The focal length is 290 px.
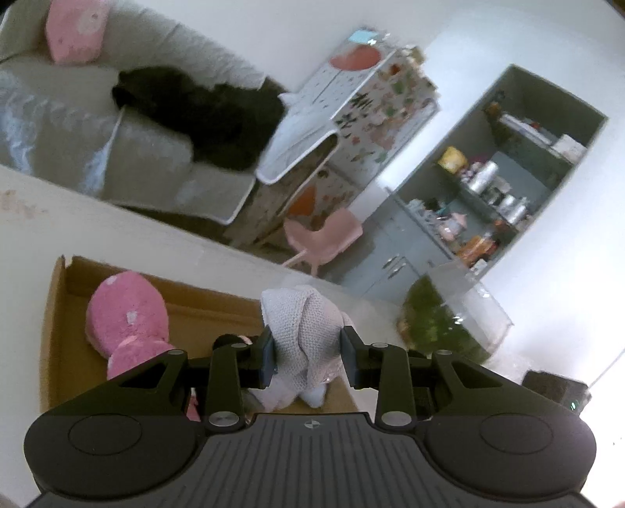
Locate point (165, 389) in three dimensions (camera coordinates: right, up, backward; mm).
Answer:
(-42, -35, -70)

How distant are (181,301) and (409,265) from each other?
1.21m

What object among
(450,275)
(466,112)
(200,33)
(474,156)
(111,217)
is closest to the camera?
(111,217)

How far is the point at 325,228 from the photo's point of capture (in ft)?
5.20

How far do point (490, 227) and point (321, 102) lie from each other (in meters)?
1.04

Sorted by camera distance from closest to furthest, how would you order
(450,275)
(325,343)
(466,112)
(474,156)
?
(325,343) → (450,275) → (466,112) → (474,156)

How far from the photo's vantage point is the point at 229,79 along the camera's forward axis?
3.913 feet

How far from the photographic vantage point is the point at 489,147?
4.980 feet

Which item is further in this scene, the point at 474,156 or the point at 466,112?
the point at 474,156

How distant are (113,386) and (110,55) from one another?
1.50 metres

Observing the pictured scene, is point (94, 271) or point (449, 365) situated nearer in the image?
point (449, 365)

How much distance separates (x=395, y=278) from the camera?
1386 millimetres

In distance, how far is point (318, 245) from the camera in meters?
1.52

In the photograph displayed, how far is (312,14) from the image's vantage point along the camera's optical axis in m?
1.20

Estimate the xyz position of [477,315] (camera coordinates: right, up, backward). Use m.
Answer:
(0.410, -0.123, -0.634)

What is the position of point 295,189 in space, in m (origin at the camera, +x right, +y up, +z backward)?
(-0.074, 0.330, -1.231)

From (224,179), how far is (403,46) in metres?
1.61

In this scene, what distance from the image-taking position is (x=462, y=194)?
1.48m

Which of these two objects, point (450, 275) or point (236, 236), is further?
point (236, 236)

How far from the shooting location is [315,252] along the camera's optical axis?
143.8 cm

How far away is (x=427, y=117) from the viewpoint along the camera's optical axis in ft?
4.70

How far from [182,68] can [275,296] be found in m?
1.43

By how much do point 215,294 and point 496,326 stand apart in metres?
0.66
